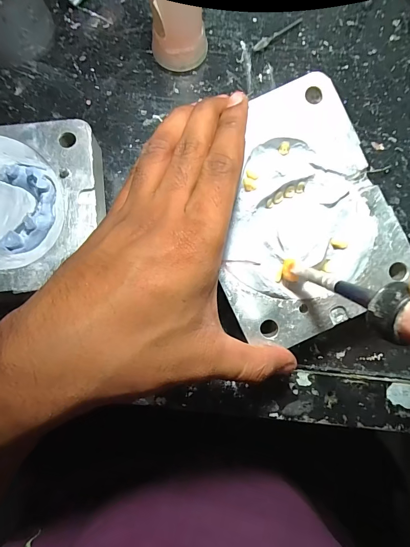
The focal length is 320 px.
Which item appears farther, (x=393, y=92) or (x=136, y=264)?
(x=393, y=92)

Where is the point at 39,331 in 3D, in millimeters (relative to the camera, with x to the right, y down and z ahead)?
(-66, 23, 127)

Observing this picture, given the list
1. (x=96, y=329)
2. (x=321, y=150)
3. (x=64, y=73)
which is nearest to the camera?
(x=96, y=329)

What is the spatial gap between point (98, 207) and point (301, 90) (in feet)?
0.456

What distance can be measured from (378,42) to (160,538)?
40.4cm

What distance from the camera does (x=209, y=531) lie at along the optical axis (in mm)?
228

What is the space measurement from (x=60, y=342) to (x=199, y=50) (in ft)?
0.788

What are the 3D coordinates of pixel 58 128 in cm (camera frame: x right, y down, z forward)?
(-9.3, -9.2, 20.2)

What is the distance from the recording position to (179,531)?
220mm

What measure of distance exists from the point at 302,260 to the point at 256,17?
224mm

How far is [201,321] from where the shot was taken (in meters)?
0.148

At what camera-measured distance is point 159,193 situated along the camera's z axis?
15.8 centimetres

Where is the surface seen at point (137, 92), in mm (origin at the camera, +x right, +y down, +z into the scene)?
(-53, -141, 249)

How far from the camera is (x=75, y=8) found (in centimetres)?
26.3

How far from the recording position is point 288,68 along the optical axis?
0.839 feet

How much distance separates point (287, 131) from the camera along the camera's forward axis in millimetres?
184

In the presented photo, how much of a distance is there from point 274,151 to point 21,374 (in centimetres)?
17.3

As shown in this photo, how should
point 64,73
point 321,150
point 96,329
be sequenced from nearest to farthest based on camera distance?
point 96,329 → point 321,150 → point 64,73

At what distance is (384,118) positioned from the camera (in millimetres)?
248

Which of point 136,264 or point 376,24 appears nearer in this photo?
point 136,264

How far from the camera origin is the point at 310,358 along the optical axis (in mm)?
213

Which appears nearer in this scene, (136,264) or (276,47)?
(136,264)

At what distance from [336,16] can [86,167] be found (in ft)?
0.808
